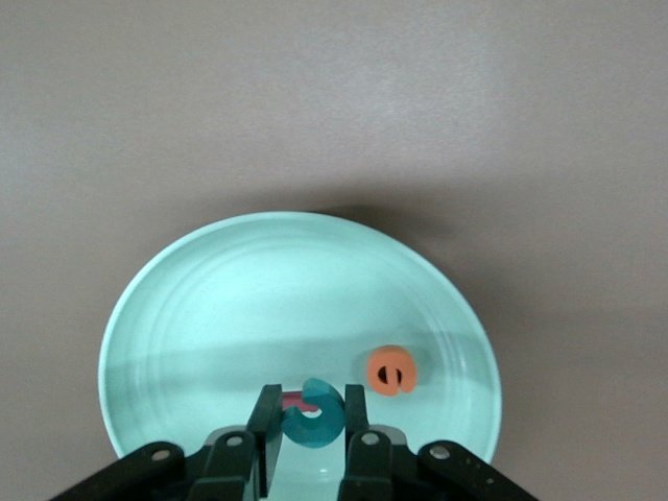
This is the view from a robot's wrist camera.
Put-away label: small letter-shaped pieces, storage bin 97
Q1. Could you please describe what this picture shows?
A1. A black two-fingered gripper is holding a small curved piece over a round plate that also has a few other small pieces on it.

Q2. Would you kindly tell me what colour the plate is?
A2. Pale mint green

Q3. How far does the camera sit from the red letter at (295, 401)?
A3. Around 0.153 metres.

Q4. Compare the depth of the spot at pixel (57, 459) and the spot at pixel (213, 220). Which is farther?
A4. The spot at pixel (57, 459).

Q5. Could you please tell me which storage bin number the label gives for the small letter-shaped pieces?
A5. The label gives storage bin 97.

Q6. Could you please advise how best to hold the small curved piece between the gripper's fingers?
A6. Gently, by its outer sides

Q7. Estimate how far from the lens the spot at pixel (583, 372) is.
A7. Around 0.210 metres.

